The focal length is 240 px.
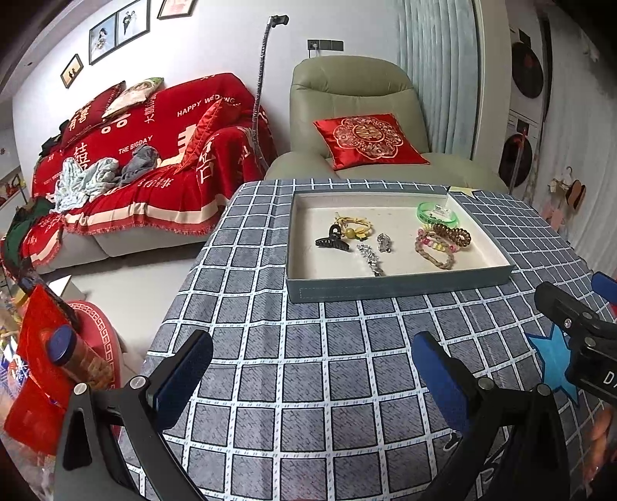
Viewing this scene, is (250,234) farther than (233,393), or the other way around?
(250,234)

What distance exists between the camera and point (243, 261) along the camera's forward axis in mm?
307

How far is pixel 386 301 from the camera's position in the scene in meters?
0.245

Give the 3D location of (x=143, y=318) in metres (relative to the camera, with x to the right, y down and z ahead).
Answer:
(-0.796, 0.260, 0.901)

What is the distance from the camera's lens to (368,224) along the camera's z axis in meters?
0.340

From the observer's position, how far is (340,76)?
0.995 metres

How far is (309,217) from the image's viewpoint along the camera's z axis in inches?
14.88

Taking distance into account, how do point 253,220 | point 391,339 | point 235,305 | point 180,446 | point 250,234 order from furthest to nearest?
point 253,220
point 250,234
point 235,305
point 391,339
point 180,446

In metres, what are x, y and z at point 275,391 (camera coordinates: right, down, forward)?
(-0.030, 0.107, 0.178)

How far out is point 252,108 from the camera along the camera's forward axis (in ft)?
4.054

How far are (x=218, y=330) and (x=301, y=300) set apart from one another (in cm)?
9.4

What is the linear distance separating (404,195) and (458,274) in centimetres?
20.8

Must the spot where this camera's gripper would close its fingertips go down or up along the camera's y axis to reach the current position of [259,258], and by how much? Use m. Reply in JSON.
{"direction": "up", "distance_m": 0.041}

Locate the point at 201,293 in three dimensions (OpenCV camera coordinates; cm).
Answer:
(-13.0, 3.6, 26.1)

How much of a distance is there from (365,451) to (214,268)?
0.265 meters

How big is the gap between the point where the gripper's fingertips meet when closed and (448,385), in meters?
0.081

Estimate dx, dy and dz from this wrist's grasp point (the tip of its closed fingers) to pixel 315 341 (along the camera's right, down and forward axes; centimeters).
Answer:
(0.4, 3.8, 8.4)

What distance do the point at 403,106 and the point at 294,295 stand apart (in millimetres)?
1344

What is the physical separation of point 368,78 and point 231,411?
147.8 centimetres

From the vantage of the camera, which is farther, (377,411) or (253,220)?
(253,220)

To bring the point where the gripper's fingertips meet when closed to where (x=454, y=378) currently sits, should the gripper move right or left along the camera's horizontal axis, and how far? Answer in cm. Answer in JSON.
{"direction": "right", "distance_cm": 5.2}

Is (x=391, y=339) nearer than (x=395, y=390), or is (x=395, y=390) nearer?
(x=395, y=390)

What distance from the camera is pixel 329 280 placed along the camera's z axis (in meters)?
0.226

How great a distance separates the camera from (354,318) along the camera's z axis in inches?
9.15

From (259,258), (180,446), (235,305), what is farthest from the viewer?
(259,258)

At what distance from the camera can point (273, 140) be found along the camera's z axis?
60.04 inches

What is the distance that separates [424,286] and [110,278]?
1.630m
